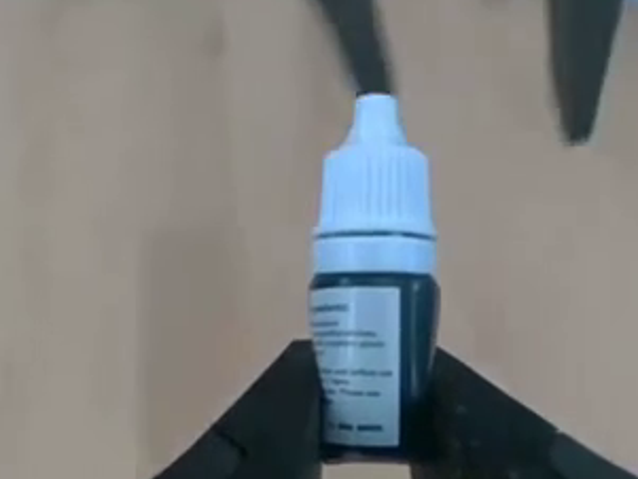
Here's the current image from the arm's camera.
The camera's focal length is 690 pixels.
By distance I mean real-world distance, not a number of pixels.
As the crow flies, point (280,308) to point (528,399) is 0.114 m.
The actual distance between point (603,380) and point (477,200) is close to 0.103 m.
From the viewpoint of this photo, point (280,308) is 0.310 m away.
Seen from the camera, point (477,200) lies at a depth of 0.344 m.
The distance separating point (579,367) and point (206,295) is roughly 0.168 m.
From where the picture was taken, point (206,295) is about 0.312 m away.
